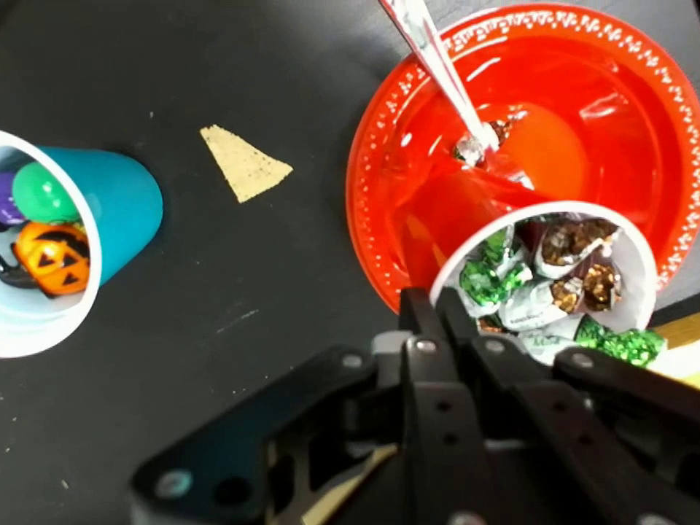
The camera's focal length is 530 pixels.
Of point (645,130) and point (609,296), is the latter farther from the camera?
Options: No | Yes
No
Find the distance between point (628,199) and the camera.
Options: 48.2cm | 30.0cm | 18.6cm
30.0cm
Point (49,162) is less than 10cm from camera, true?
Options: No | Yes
No
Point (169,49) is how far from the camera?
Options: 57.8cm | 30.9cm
30.9cm
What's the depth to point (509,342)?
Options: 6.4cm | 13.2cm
13.2cm
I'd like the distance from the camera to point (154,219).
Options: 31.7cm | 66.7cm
31.7cm
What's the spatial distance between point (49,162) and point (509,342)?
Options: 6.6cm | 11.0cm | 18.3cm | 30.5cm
18.3cm
